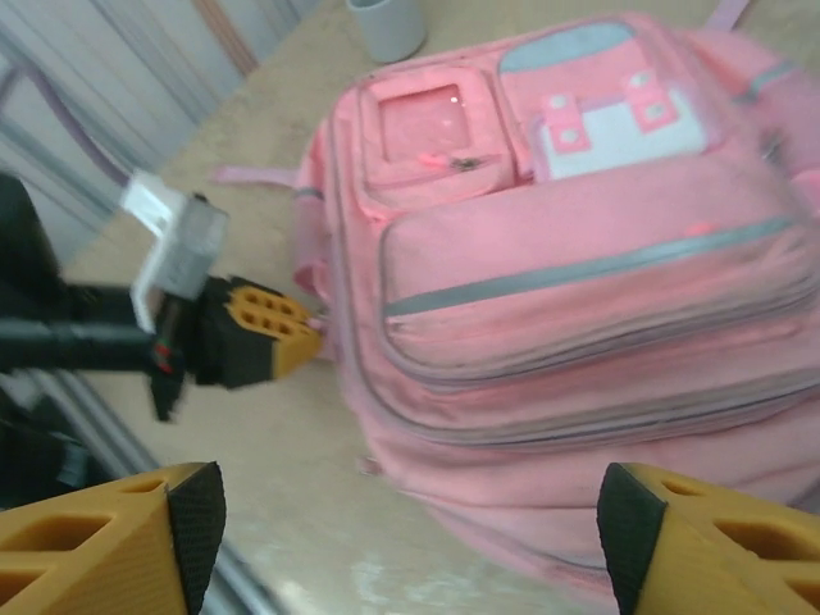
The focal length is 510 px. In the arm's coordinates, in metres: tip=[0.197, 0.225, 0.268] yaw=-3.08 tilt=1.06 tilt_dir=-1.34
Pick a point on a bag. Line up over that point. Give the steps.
Bag: at (556, 227)
Going straight down, the gripper lands at: (524, 570)
Gap right in the picture: about 0.044 m
Gap up in the picture: about 0.180 m
Picture right, in the arm's axes = (cos(yaw), sin(yaw)) = (cos(-3.08), sin(-3.08)) = (-0.998, -0.062)
Picture up, in the arm's axes = (-sin(yaw), cos(yaw)) = (0.062, -0.998)
Move = gap right * picture right + gap up * picture up = 0.044 * (-0.998, -0.062) + 0.180 * (0.062, -0.998) = (-0.033, -0.182) m
Target = tip + move = (0.197, 0.225) + (-0.033, -0.182) = (0.164, 0.043) m
Length of the move = sqrt((-0.033)^2 + (-0.182)^2) = 0.185 m
Lined up before moving (within 0.02 m)? 0.185 >= 0.02, so no
